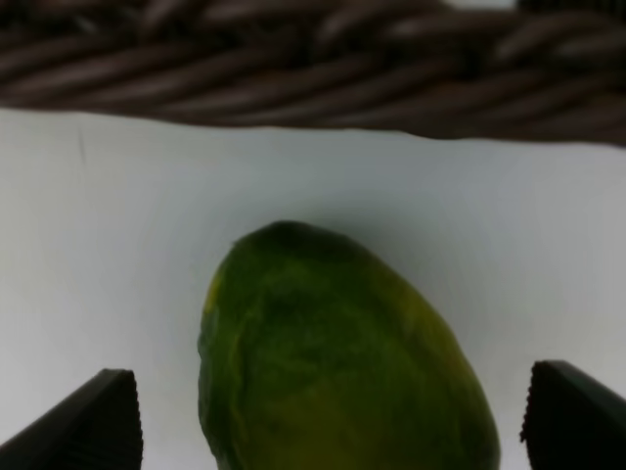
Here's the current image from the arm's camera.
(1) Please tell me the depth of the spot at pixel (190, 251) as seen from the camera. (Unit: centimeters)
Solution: about 15 centimeters
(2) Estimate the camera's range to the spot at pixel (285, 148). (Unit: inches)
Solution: about 6 inches
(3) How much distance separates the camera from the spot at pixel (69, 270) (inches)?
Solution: about 6 inches
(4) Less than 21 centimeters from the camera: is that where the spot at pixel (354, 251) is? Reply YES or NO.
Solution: YES
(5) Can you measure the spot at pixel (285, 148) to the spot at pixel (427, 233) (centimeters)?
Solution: about 4 centimeters
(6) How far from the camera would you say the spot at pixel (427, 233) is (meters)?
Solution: about 0.15 meters
